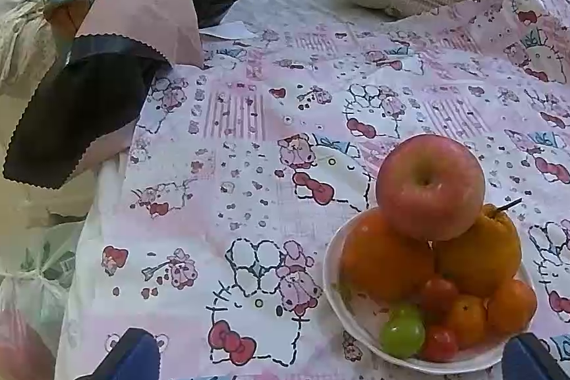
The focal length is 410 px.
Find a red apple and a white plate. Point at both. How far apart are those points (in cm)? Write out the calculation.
Red apple: at (429, 186), depth ≈ 28.2 cm
White plate: at (466, 360), depth ≈ 29.6 cm
Difference in the image plane ≈ 14.1 cm
Depth difference = 29.6 - 28.2 = 1.4 cm
Distance = sqrt(difference in the image plane^2 + depth difference^2) = sqrt(14.1^2 + 1.4^2) = 14.2 cm
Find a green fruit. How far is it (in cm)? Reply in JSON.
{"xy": [402, 334], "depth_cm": 28.7}
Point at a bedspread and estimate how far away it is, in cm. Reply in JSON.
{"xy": [558, 112], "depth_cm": 63.6}
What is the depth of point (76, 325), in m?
0.304
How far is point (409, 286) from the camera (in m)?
0.331
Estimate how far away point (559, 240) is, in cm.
41.9
